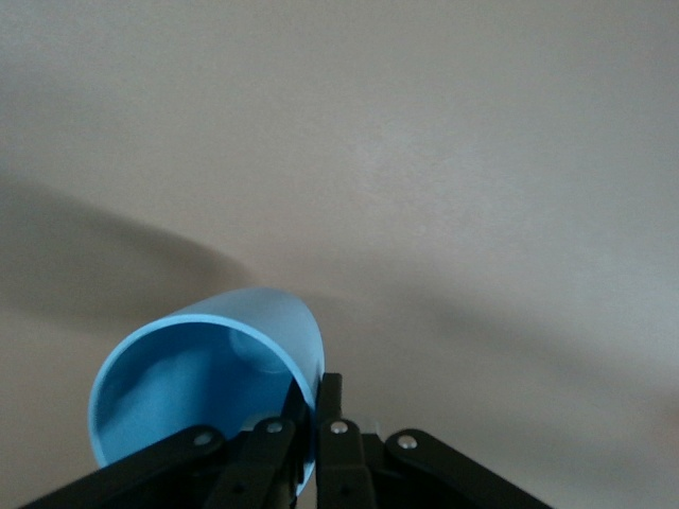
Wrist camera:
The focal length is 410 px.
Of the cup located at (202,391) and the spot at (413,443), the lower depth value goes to the spot at (413,443).
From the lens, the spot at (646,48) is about 12.8 inches away.
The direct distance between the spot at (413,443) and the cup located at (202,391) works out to 4.6 inches.
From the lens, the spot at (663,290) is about 15.9 inches away.
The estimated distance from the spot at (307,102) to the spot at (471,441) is 13.4 inches.
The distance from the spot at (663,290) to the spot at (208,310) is 17.7 inches.
